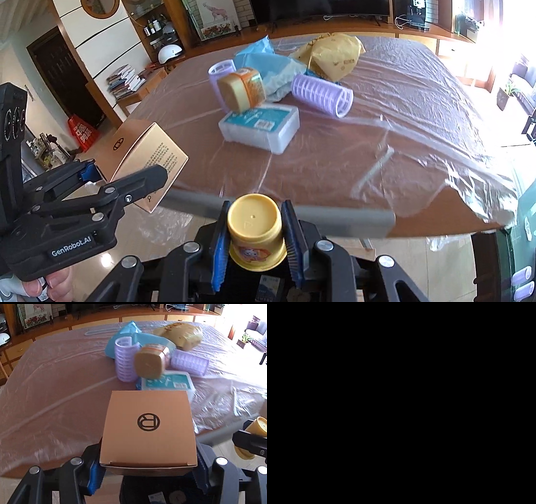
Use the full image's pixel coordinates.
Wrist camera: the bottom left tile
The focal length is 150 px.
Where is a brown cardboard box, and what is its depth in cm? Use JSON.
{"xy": [148, 428], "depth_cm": 9.2}
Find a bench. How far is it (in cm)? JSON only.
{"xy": [52, 394], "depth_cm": 22.7}
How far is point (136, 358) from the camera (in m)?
0.212
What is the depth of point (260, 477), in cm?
5.4
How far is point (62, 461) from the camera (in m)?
0.153
